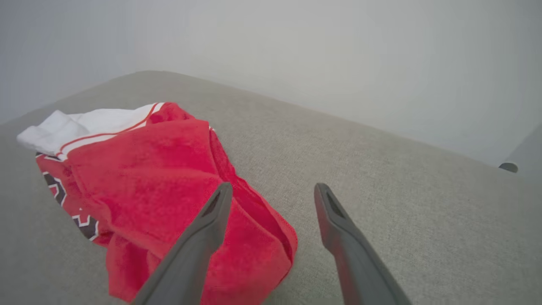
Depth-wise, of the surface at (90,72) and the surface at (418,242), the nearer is the surface at (418,242).
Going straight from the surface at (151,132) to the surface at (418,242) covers 28.2 cm.
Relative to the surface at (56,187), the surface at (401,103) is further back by 29.3 cm.
